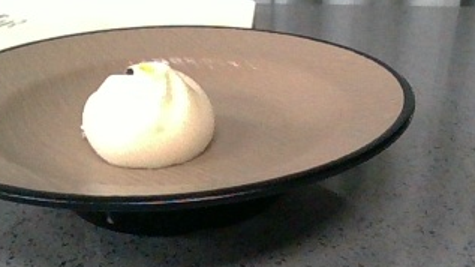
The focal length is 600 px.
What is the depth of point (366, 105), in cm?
28.0
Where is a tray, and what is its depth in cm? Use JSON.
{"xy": [11, 27], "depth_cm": 56.7}
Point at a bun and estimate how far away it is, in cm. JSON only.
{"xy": [147, 116], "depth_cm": 24.5}
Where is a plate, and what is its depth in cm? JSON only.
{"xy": [294, 93], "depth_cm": 32.4}
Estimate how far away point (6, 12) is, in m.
0.619
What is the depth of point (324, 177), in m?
0.212
